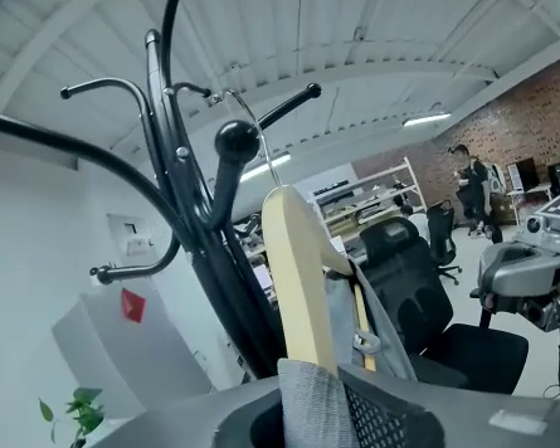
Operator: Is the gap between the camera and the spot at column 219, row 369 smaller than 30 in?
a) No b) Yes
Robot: a) No
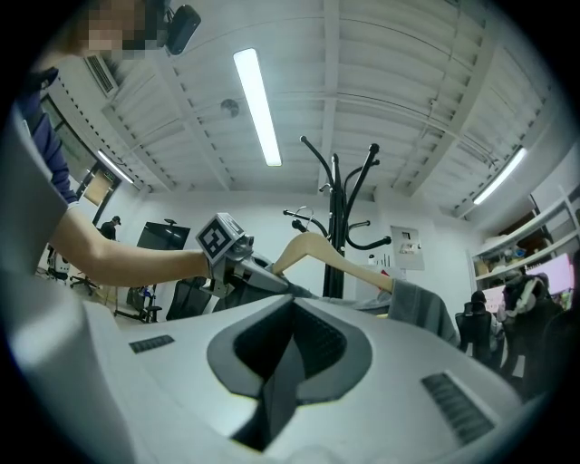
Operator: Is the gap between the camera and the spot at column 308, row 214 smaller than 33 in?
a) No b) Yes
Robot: a) No
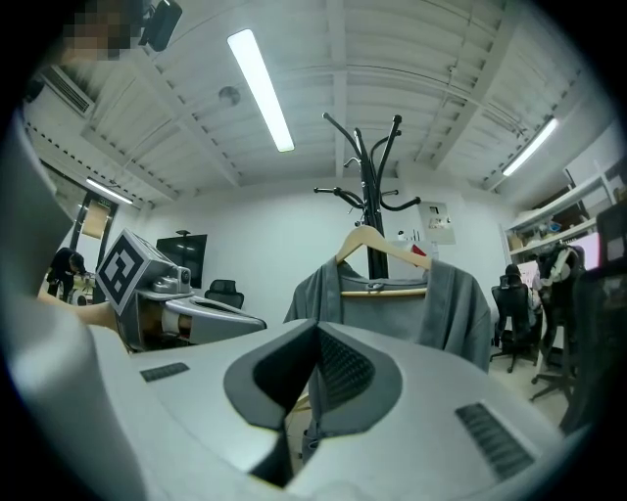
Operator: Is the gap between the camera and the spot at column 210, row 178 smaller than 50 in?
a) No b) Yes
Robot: a) No
